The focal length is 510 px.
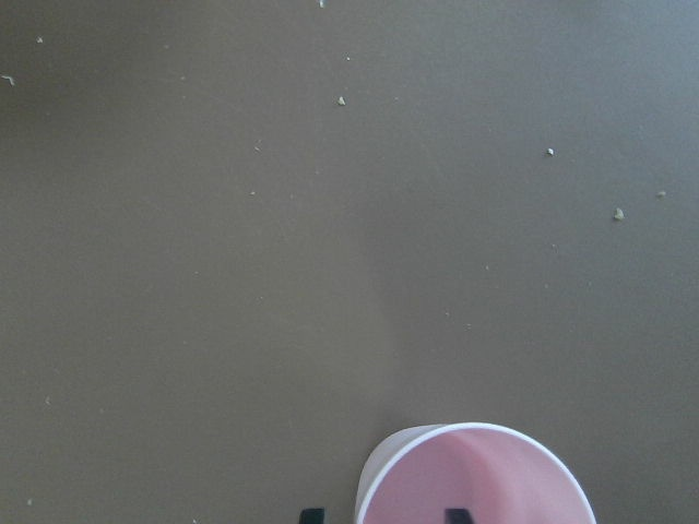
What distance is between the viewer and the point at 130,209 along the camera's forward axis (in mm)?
243

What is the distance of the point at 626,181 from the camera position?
26.9 centimetres

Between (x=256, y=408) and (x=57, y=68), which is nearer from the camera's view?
(x=256, y=408)

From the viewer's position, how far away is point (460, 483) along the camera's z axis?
22.9 cm

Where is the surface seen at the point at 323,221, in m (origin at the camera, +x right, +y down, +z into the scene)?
(-0.013, -0.022, 0.251)

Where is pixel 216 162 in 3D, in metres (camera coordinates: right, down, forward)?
(-0.066, -0.051, 0.252)

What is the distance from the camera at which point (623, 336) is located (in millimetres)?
252

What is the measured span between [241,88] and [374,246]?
0.106 metres

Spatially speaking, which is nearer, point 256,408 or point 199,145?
point 256,408

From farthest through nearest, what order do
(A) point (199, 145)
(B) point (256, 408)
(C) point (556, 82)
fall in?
1. (C) point (556, 82)
2. (A) point (199, 145)
3. (B) point (256, 408)

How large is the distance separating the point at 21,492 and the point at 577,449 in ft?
0.815

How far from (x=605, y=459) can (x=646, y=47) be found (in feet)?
0.739

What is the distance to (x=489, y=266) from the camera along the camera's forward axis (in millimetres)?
253

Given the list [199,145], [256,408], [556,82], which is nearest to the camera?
[256,408]

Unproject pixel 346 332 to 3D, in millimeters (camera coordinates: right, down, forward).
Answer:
(-2, 32, 241)

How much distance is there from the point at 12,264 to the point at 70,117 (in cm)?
7.7

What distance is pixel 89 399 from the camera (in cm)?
22.5

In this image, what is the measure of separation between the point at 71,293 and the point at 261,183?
0.101 meters

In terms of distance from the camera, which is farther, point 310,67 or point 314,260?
point 310,67

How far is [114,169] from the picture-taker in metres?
0.246

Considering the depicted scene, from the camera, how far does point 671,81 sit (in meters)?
0.283

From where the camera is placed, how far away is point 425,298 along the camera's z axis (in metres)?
0.247

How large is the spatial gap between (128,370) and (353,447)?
10.7 centimetres
